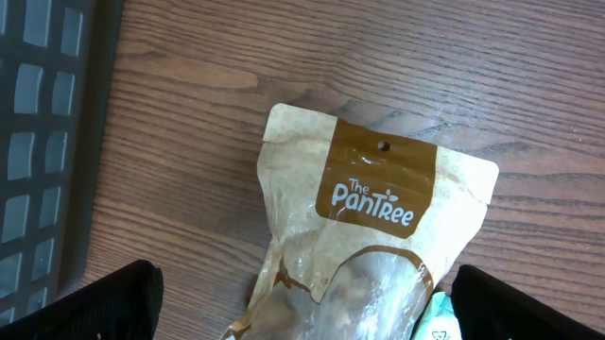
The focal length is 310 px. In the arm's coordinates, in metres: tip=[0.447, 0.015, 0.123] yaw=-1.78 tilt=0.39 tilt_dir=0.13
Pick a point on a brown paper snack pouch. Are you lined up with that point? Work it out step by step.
Brown paper snack pouch: pixel (379, 196)
Going straight down, the gripper lands at: (322, 214)
Gap right in the image ≈ 0.034 m
Gap up in the image ≈ 0.010 m
Image right, in the arm's axes = (cos(yaw), sin(yaw)) = (cos(-1.78), sin(-1.78)) = (-0.208, -0.978)
Image up, in the arm's axes = (-sin(yaw), cos(yaw)) = (0.978, -0.208)
Move = gap right × image right + gap up × image up = 0.034 × (-0.208, -0.978) + 0.010 × (0.978, -0.208) = (0.003, -0.035) m
Goal = tip + move = (0.447, 0.015) + (0.003, -0.035) = (0.450, -0.020) m
Length of the move = √(0.003² + (-0.035)²) = 0.035 m
Lined up (within 0.02 m)? 0.035 ≥ 0.02, so no
